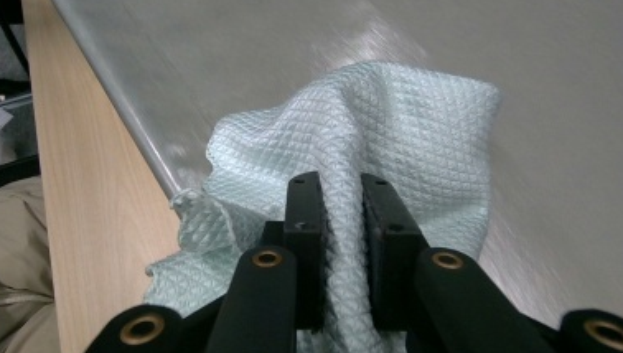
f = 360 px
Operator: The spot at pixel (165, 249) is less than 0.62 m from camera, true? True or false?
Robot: True
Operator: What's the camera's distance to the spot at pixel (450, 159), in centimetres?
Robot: 16.6 cm
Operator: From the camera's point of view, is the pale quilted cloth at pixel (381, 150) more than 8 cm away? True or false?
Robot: True
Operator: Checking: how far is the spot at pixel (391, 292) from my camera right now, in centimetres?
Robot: 7.9 cm
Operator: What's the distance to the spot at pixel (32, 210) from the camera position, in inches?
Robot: 15.7 in
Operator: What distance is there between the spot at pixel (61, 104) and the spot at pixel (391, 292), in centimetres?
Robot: 43.5 cm
